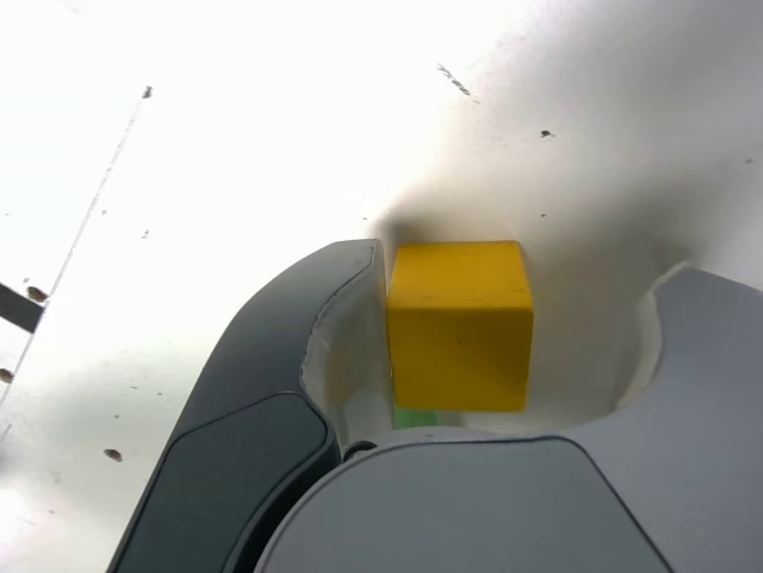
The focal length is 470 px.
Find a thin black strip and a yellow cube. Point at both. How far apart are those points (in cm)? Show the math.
Thin black strip: pixel (17, 309), depth ≈ 20.6 cm
Yellow cube: pixel (459, 305), depth ≈ 12.3 cm
Gap across the image ≈ 18.2 cm
Depth gap = 20.6 − 12.3 = 8.3 cm
Straight-line distance = √(gap across the image² + depth gap²) = √(18.2² + 8.3²) = 20.0 cm
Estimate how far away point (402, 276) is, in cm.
13.9
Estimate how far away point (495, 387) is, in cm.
13.1
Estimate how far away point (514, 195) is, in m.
0.149
